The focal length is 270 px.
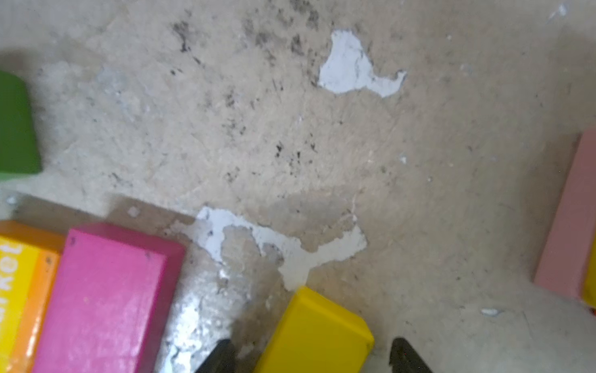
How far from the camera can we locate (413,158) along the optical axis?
0.328ft

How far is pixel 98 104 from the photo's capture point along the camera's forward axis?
3.82 inches

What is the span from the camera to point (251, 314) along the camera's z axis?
0.097 m

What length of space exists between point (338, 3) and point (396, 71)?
30 millimetres

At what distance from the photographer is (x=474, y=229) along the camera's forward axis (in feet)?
0.329

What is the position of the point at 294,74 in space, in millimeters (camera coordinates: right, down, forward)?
(-1, -37, 99)

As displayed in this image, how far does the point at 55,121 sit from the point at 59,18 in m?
0.032

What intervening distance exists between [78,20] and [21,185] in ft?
0.180

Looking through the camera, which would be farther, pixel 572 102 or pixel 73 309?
pixel 572 102

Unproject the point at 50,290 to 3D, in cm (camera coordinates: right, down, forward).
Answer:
(-7.2, 2.9, 8.3)

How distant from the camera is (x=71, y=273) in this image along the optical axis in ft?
0.269

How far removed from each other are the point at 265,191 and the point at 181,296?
1.79 inches

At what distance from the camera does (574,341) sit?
0.101m

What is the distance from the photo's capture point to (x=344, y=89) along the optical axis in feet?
0.327

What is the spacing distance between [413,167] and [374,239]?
2.9 centimetres

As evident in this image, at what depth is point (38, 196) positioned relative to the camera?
96 millimetres

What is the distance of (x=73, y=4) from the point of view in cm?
9.7

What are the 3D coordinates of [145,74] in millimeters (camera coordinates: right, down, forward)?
(-51, -35, 98)

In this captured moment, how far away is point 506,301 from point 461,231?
0.033m
